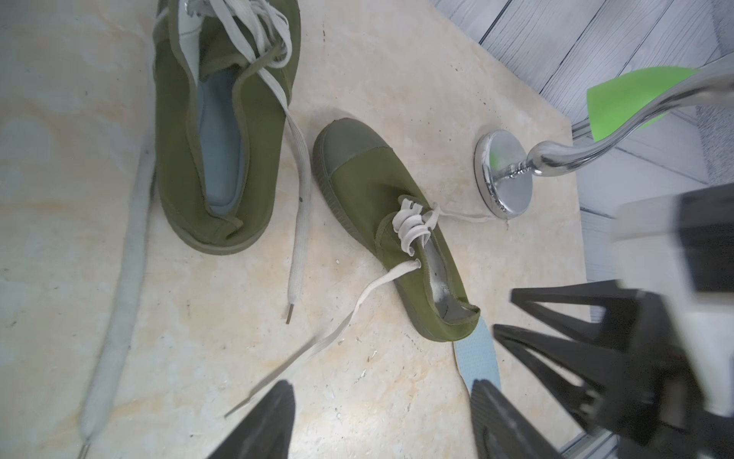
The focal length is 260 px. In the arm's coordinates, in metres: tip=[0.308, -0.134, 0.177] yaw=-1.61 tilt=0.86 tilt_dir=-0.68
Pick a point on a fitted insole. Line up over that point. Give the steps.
Fitted insole: pixel (220, 131)
Spot straight below the gripper: (269, 334)
Offset right in the picture ≈ -0.054 m
Offset up in the picture ≈ 0.137 m
Picture right, in the arm's axes = (cos(yaw), sin(yaw)) = (cos(-1.61), sin(-1.61)) = (-0.039, -0.999)
Picture up, in the arm's axes = (-sin(yaw), cos(yaw)) = (0.999, -0.039)
Move = offset right × picture right + offset up × picture up = -0.054 × (-0.039, -0.999) + 0.137 × (0.999, -0.039) = (0.139, 0.049) m
Target = tip + move = (0.308, -0.134) + (0.139, 0.049) = (0.447, -0.085) m
Length of the move = √(0.139² + 0.049²) = 0.147 m
Already lined up (within 0.02 m)? 0.147 ≥ 0.02, so no
